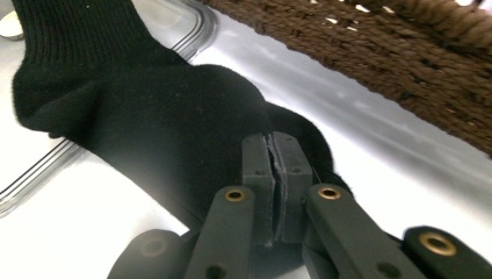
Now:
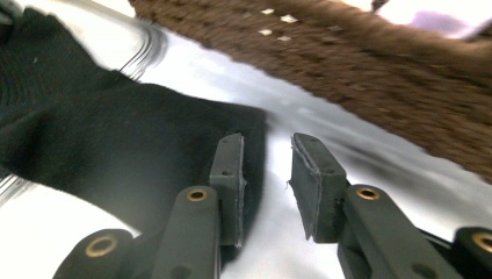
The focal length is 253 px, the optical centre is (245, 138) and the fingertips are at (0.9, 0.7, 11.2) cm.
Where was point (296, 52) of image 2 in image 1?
[364, 44]
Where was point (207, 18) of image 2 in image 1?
[270, 1]
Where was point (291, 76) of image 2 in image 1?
[352, 68]
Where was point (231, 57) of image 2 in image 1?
[286, 44]
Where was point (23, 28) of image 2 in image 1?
out of view
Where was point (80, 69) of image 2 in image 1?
[137, 40]
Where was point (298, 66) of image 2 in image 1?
[363, 59]
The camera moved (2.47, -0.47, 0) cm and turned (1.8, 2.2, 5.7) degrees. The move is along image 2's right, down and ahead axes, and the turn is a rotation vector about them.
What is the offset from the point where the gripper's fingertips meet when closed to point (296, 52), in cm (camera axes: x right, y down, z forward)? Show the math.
Same point in image 1: (364, 44)
Lens distortion: small
Corrected for the turn = (364, 44) rotated by (-1.8, -2.2, -5.7) degrees = (342, 44)
Parallax in x = 342 - 296 = 46 px
Pixels from centre = 342 - 245 = 97 px
Depth = (focal length * move right - pixels from centre * move ahead) / parallax = (253 * 2.47 - 97 * 0) / 46 = (624.91 - 0) / 46 = 624.91 / 46 = 13.6 cm
Right of the camera = (x - centre x) * depth / focal length = (296 - 245) * 13.6 / 253 = 2.7 cm
Down from the camera = (y - centre y) * depth / focal length = (52 - 138) * 13.6 / 253 = -4.6 cm
From the fingertips = (right, down, depth) - fingertips = (2.7, -4.6, 13.6) - (0.9, 0.7, 11.2) = (1.8, -5.3, 2.4) cm
If I closed now, would that point be between the fingertips? no
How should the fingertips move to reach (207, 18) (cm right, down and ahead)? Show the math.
Same point in image 1: (270, 1)
Lens distortion: small
Corrected for the turn = (270, 1) rotated by (-1.8, -2.2, -5.7) degrees = (247, 10)
Parallax in x = 247 - 207 = 40 px
Pixels from centre = 247 - 245 = 2 px
Depth = (focal length * move right - pixels from centre * move ahead) / parallax = (253 * 2.47 - 2 * 0) / 40 = (624.91 - 0) / 40 = 624.91 / 40 = 15.6 cm
Right of the camera = (x - centre x) * depth / focal length = (207 - 245) * 15.6 / 253 = -2.3 cm
Down from the camera = (y - centre y) * depth / focal length = (18 - 138) * 15.6 / 253 = -7.4 cm
From the fingertips = (right, down, depth) - fingertips = (-2.3, -7.4, 15.6) - (0.9, 0.7, 11.2) = (-3.2, -8.1, 4.4) cm
If I closed now, would that point be between the fingertips? no
